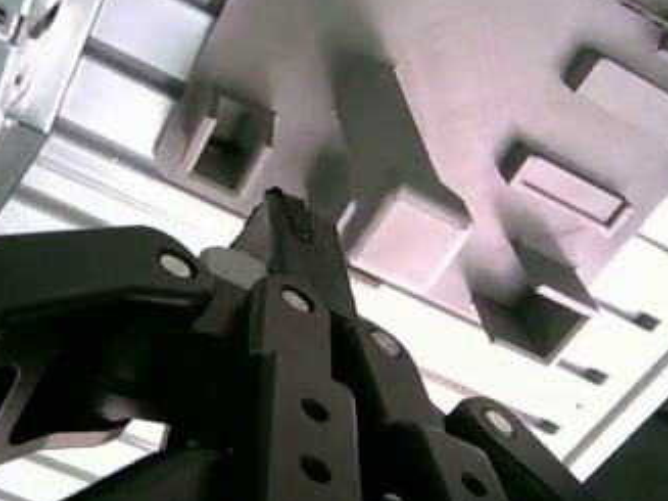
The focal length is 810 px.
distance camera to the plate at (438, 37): 34.9 cm.
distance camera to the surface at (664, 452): 157.4 cm.
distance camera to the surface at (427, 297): 41.3 cm.
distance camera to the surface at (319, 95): 35.7 cm.
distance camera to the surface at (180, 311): 11.0 cm.
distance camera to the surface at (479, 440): 12.1 cm.
